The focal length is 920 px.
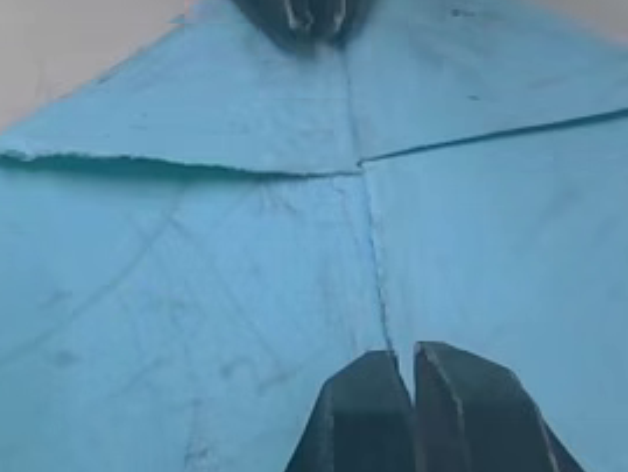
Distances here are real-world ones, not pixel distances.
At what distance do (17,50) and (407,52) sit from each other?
0.06m

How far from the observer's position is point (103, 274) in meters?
0.11

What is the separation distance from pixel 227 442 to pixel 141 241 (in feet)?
0.09

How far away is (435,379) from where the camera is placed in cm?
8.1

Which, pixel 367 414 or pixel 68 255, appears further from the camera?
pixel 68 255

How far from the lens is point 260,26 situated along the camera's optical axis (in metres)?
0.13

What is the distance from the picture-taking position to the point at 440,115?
0.404 feet

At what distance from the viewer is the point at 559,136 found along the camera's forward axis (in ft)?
0.40

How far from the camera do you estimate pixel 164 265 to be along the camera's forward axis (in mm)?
112

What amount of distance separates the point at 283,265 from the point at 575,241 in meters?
0.04

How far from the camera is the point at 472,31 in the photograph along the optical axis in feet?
0.43

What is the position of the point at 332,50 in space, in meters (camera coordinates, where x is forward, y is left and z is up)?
(0.128, -0.003, 0.026)

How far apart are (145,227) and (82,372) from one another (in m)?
0.02

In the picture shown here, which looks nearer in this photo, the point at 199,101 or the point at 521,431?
the point at 521,431

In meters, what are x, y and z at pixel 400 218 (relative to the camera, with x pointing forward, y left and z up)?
(0.116, -0.011, 0.002)

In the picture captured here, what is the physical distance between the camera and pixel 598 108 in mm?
124

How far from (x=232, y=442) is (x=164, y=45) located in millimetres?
58

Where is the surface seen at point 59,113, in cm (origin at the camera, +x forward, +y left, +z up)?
(12.1, 3.3, 1.6)

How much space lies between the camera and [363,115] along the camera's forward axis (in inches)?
4.84

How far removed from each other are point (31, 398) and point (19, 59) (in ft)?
0.17
